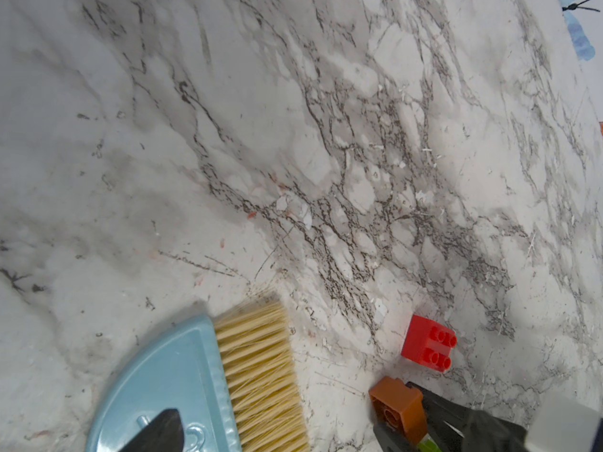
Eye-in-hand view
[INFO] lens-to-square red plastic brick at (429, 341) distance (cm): 23.7
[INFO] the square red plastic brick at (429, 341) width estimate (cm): 3.5
